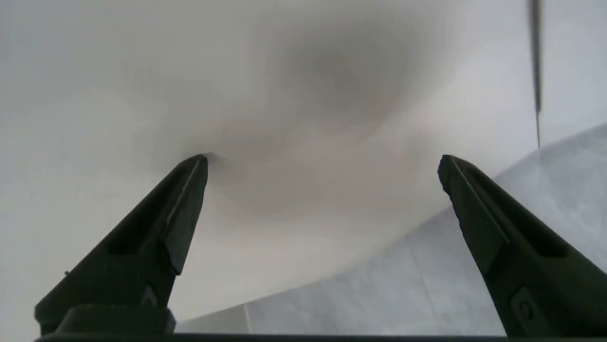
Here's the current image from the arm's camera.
### At what distance from the camera does pixel (x=602, y=256) appear (millimeters)? Tell me briefly.
Depth: 479 millimeters.

